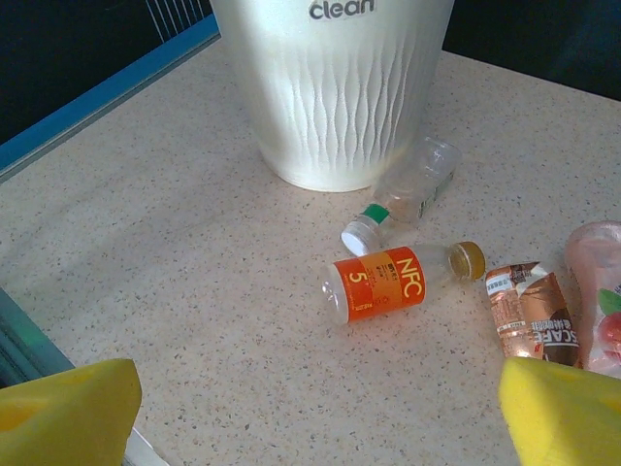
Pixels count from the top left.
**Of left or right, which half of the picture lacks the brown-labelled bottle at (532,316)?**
left

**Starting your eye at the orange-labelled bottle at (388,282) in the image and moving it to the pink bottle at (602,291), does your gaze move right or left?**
right

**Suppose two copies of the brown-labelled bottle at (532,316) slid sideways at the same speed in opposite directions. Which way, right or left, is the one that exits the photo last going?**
left

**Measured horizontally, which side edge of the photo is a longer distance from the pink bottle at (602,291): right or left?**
left

